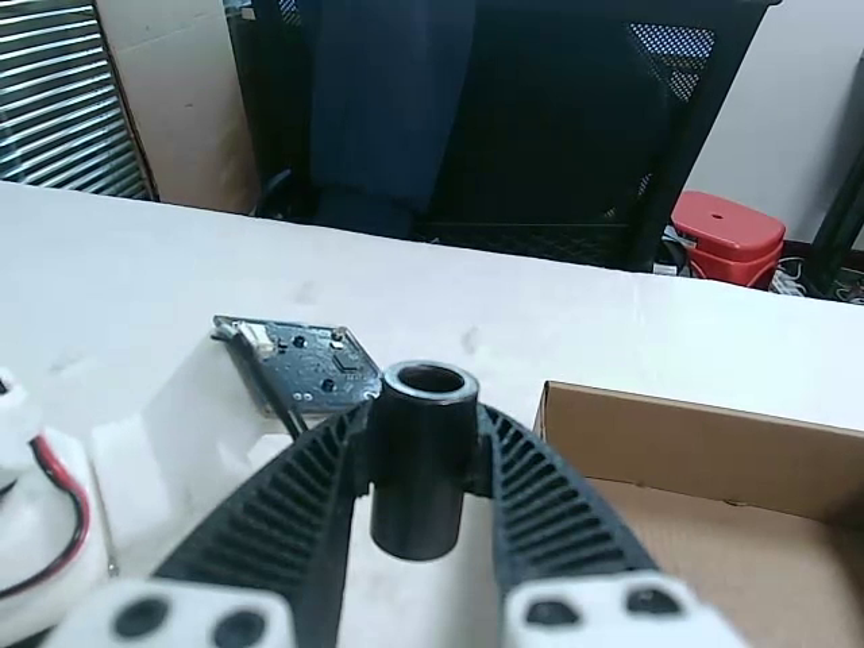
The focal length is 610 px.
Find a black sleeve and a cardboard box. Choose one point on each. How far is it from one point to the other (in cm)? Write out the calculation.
Black sleeve: pixel (421, 458), depth ≈ 11.8 cm
Cardboard box: pixel (702, 473), depth ≈ 29.5 cm
Gap in the image plane ≈ 13.7 cm
Depth gap = 29.5 - 11.8 = 17.7 cm
Straight-line distance = √(gap in the image plane² + depth gap²) = √(13.7² + 17.7²) = 22.4 cm
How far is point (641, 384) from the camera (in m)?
0.385
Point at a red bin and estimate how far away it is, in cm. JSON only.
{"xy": [725, 239], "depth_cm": 181.1}
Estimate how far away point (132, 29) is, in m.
1.187
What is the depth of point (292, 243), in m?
0.483
